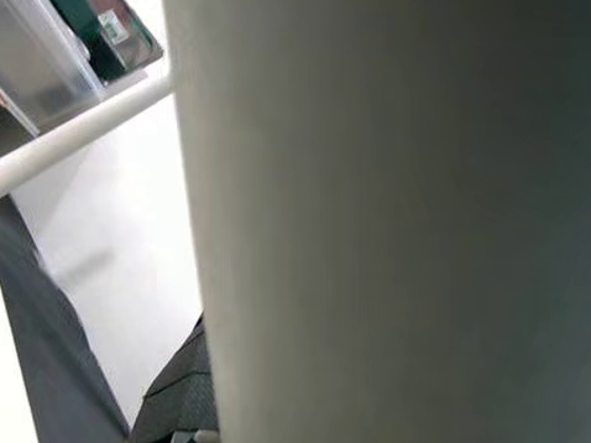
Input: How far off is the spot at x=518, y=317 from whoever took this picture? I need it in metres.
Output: 0.050 m or so.
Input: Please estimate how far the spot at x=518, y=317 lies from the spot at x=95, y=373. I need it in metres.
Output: About 0.771 m, straight-line.
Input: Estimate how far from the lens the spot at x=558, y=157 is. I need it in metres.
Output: It's 0.044 m away.
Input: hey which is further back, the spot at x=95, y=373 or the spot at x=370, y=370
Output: It would be the spot at x=95, y=373.
